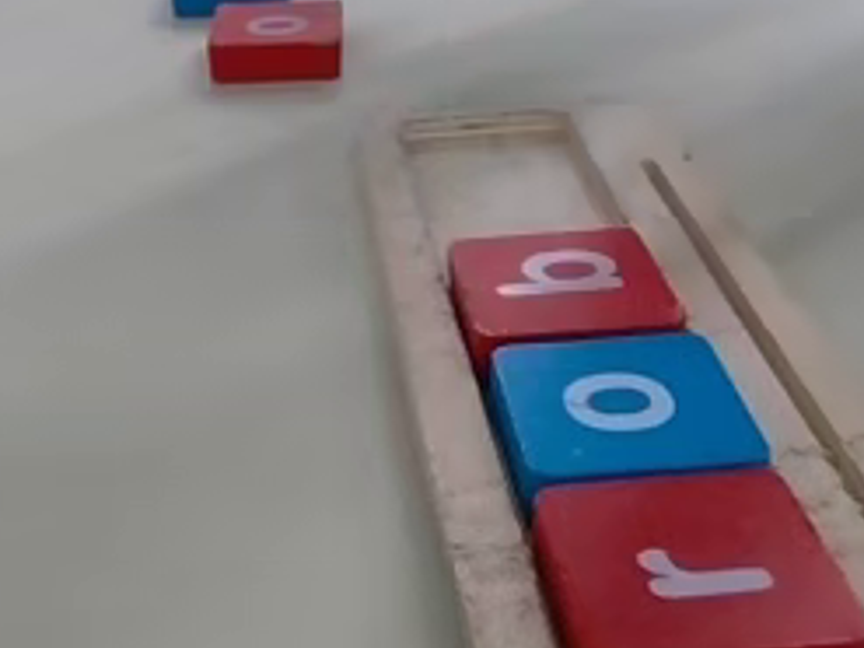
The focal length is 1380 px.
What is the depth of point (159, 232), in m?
0.263
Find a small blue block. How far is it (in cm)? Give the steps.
Location: (589, 411)
Edge pixels: (497, 430), (734, 389)
Size in pixels = sqrt((734 - 497)**2 + (430 - 389)**2) = 241 px
Actual size ~ 3.3 cm
Depth = focal length * actual size / size in pixels = 1380 * 3.3 / 241 = 18.9 cm
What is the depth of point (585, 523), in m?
0.165
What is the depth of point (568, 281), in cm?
21.6
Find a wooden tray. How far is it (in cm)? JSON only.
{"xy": [449, 176], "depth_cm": 27.3}
